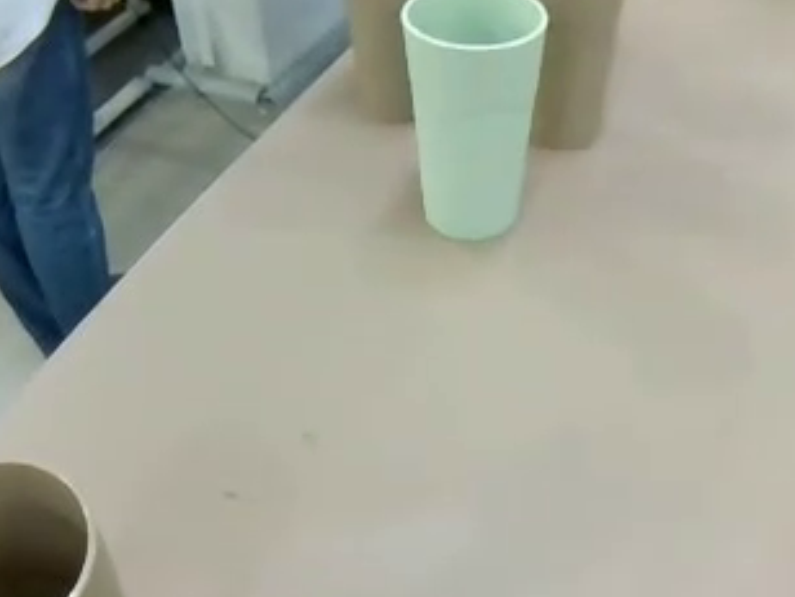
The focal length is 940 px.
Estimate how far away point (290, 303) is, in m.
0.613
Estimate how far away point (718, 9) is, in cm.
82.0
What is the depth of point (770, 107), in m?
0.711
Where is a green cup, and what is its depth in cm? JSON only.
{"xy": [483, 55], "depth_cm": 50.6}
